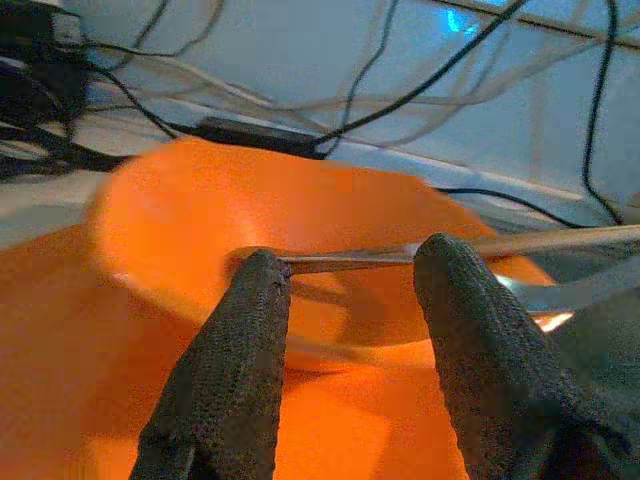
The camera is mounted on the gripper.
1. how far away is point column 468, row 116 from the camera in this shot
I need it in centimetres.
I'd say 45 cm.
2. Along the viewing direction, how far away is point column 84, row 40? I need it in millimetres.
443 mm or so.
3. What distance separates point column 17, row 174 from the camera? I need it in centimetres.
It's about 29 cm away.
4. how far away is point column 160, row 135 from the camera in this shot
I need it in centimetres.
Somewhere near 44 cm.
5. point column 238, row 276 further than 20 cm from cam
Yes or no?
no
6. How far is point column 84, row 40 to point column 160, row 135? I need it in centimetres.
~14 cm
